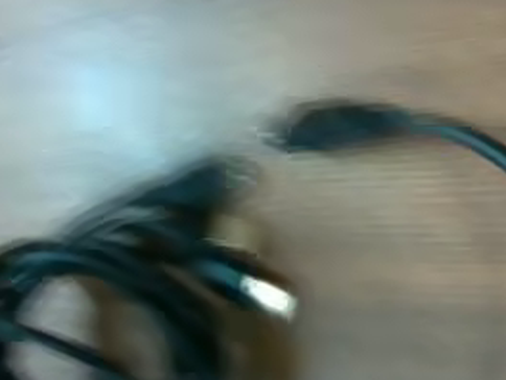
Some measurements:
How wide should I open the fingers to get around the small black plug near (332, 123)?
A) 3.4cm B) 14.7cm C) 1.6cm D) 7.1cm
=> C) 1.6cm
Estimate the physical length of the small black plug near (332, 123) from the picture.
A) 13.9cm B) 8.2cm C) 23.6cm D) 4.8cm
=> D) 4.8cm
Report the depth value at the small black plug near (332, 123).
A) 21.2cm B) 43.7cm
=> A) 21.2cm
